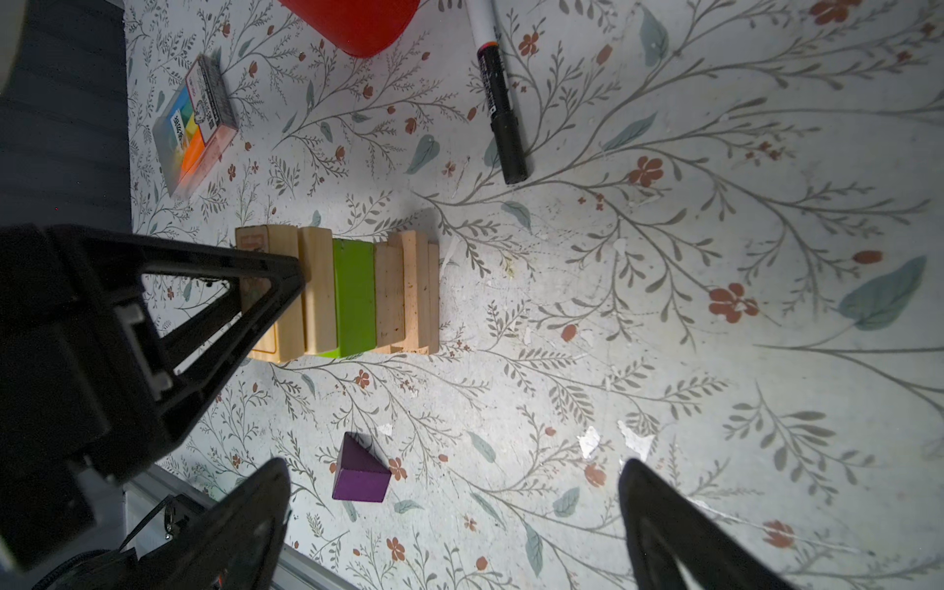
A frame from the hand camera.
Identify whether the lime-green block at pixel (355, 298) is left or right of the gripper in the image. Format: JSON
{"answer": "left"}

Work out how much the end effector should move sideways and vertically to point at the plain wooden block at pixel (388, 254). I need it in cm. Format: JSON Positive means left and up.
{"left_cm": 4.0, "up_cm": 1.0}

Sideways distance, fingertips to the purple block at pixel (362, 476), in cm? Format: JSON Use signs: + is left.
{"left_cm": 7.3}

On which side, left or right, of the fingers is the black marker? Format: JSON
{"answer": "right"}

how far do I still have to push forward to be even with the plain wooden block at pixel (388, 254)
I need it in cm. Format: JSON
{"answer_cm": 13.6}

